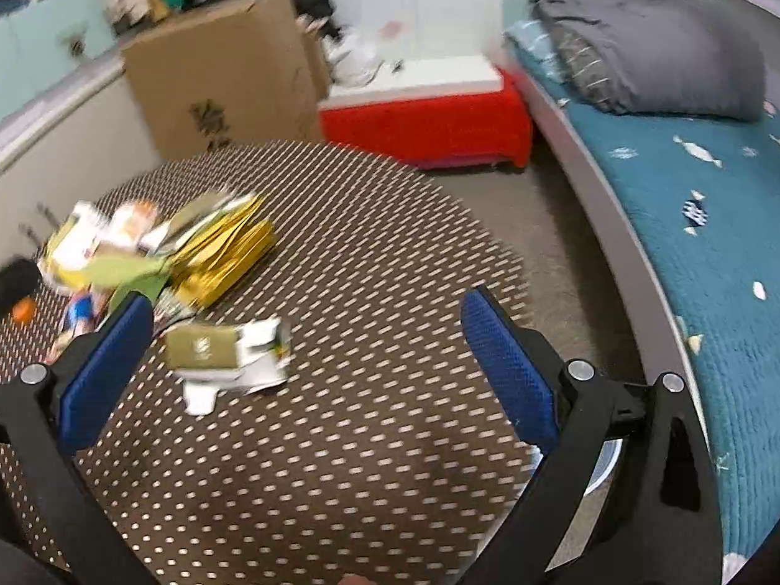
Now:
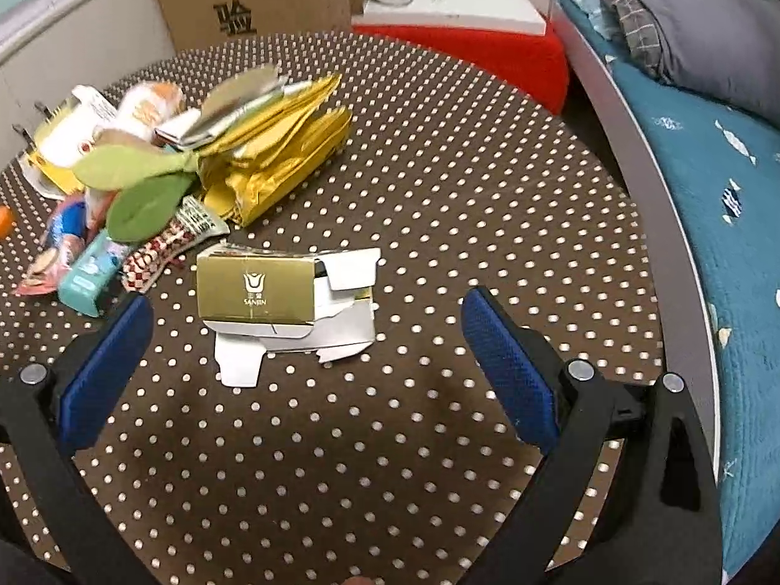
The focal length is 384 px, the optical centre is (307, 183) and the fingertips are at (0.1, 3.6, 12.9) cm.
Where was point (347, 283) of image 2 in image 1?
[256, 341]
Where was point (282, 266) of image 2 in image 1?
[219, 333]
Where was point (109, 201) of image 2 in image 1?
[109, 295]
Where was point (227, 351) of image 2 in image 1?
[193, 392]
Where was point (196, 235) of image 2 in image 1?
[171, 318]
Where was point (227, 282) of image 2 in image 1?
[186, 344]
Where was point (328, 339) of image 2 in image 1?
[254, 379]
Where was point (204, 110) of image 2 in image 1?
[172, 226]
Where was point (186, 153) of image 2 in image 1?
[160, 261]
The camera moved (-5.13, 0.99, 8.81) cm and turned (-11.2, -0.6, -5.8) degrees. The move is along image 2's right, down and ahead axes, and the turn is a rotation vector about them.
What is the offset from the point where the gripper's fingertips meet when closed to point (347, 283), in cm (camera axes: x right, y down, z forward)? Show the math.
Match in image 1: (256, 341)
Lens distortion: too large to triangulate
Estimated depth ≈ 14.0 cm
Right of the camera ≈ 1.5 cm
Down from the camera ≈ 3.8 cm
Offset = (right, down, depth) − fingertips = (1.5, 3.8, 14.0) − (0.1, 3.6, 12.9) = (1.4, 0.2, 1.1) cm
Between the fingers? maybe
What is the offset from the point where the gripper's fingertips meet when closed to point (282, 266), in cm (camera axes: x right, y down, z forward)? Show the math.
Match in image 1: (219, 333)
Lens distortion: too large to triangulate
Estimated depth ≈ 15.1 cm
Right of the camera = (x − centre x) × depth ÷ focal length = (282 − 307) × 15.1 ÷ 384 = -1.0 cm
Down from the camera = (y − centre y) × depth ÷ focal length = (266 − 183) × 15.1 ÷ 384 = 3.3 cm
Offset = (right, down, depth) − fingertips = (-1.0, 3.3, 15.1) − (0.1, 3.6, 12.9) = (-1.1, -0.3, 2.2) cm
Between the fingers? no
